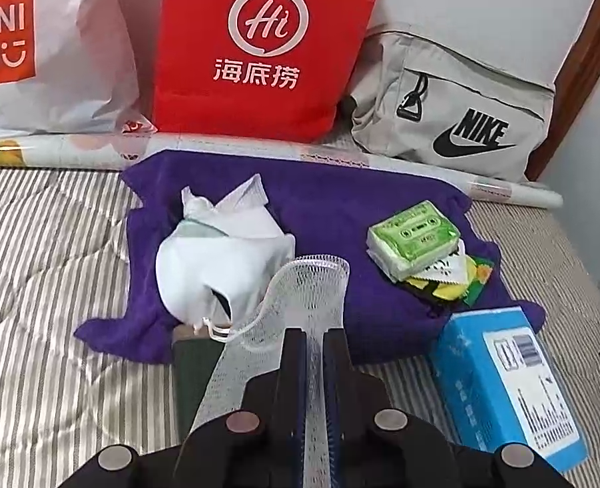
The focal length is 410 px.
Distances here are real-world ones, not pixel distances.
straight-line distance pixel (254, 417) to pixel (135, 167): 34.8 cm.
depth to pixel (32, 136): 34.8 cm.
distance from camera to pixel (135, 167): 37.1 cm.
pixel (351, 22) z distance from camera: 40.5 cm.
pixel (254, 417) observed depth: 7.6 cm.
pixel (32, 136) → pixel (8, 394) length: 26.1 cm.
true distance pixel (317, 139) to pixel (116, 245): 29.9 cm.
